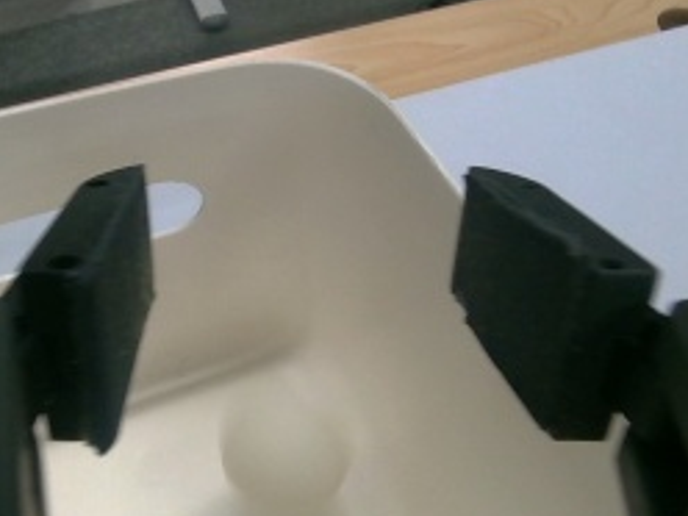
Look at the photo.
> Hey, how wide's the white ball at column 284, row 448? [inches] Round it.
2
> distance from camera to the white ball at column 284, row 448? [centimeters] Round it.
24
